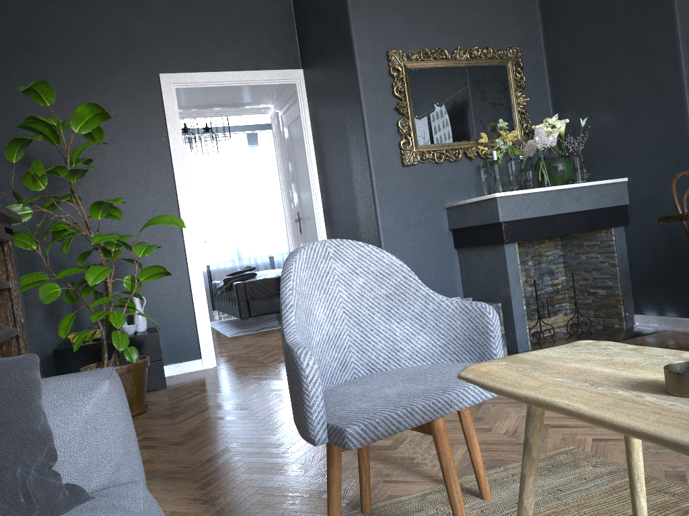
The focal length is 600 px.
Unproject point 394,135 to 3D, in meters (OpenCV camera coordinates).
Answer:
(0.33, -0.88, 3.95)

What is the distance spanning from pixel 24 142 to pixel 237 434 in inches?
78.2

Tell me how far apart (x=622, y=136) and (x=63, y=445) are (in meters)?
3.74

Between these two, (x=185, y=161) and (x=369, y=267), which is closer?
(x=369, y=267)

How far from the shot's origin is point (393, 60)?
12.9 feet

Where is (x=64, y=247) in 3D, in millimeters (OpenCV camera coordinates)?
(-1500, -107, 3201)

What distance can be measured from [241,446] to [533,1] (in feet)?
12.2

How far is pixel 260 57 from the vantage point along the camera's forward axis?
4813 millimetres

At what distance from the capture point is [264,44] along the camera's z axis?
15.8 feet

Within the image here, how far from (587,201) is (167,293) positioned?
3.04m

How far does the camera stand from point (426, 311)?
1750 millimetres

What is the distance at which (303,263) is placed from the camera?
5.39 ft

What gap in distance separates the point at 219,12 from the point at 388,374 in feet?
13.1

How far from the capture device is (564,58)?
4195mm

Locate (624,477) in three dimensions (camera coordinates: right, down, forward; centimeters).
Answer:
(81, 61, 174)

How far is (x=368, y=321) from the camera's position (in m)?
1.75

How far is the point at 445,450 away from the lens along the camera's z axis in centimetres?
142

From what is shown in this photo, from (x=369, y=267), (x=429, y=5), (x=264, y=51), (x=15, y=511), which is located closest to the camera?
(x=15, y=511)

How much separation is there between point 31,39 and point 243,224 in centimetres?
513

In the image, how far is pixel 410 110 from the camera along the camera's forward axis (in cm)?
396

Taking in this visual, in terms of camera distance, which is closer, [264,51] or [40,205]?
[40,205]

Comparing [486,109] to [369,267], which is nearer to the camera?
[369,267]

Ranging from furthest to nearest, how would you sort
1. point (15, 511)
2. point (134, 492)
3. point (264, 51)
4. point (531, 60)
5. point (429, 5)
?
point (264, 51)
point (531, 60)
point (429, 5)
point (134, 492)
point (15, 511)
